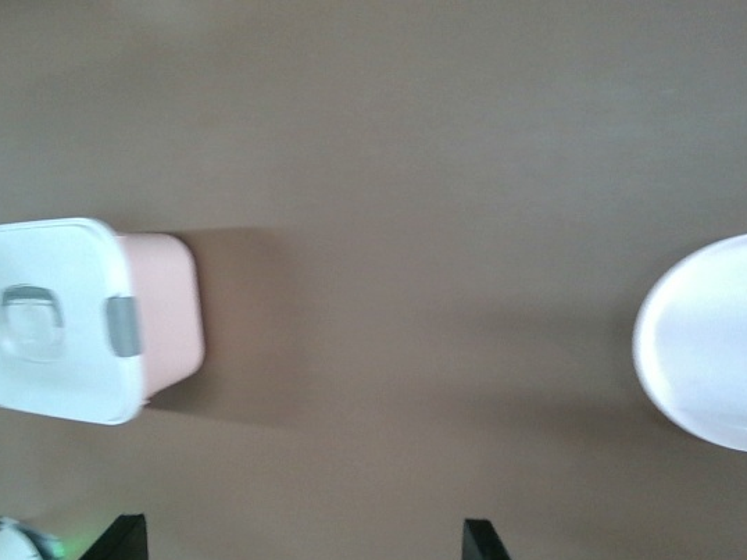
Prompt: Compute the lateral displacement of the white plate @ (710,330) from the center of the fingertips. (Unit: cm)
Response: 33.0 cm right, roughly.

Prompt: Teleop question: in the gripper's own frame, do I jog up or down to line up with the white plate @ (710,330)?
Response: Move the gripper up.

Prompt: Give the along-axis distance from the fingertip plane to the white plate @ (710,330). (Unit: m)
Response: 0.300 m forward.

